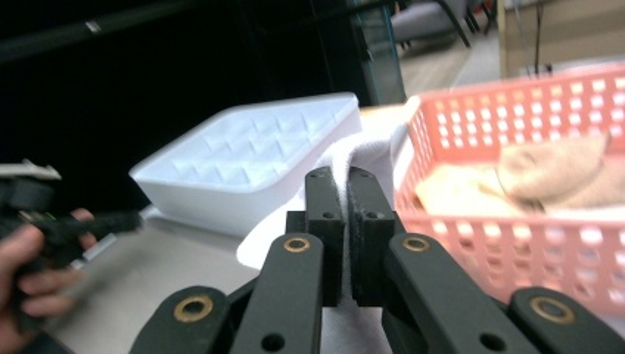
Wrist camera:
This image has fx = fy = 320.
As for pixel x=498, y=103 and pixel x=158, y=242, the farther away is pixel x=158, y=242.
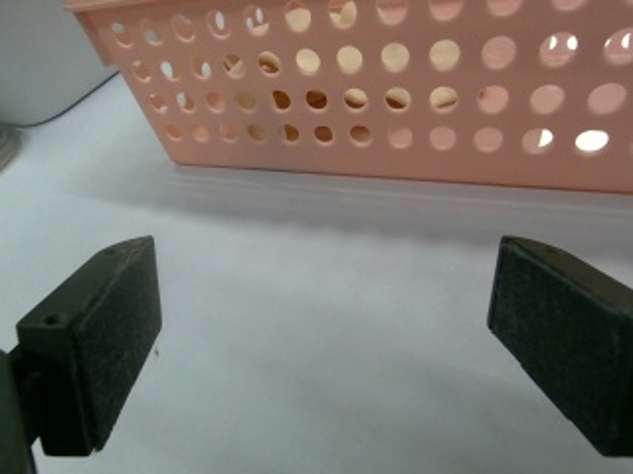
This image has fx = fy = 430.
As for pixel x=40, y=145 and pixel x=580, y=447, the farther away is pixel x=40, y=145.
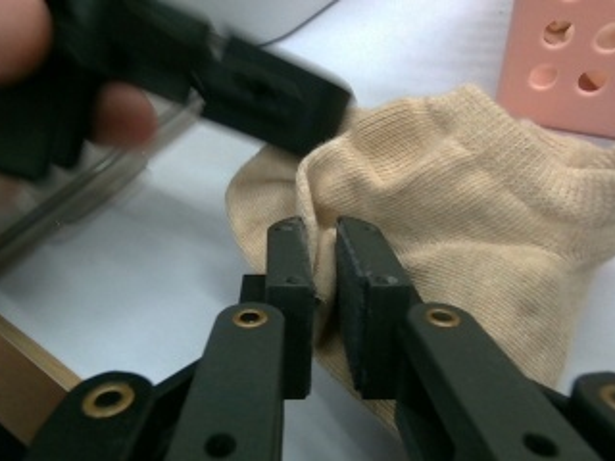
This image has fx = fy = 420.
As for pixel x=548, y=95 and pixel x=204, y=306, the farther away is pixel x=548, y=95.
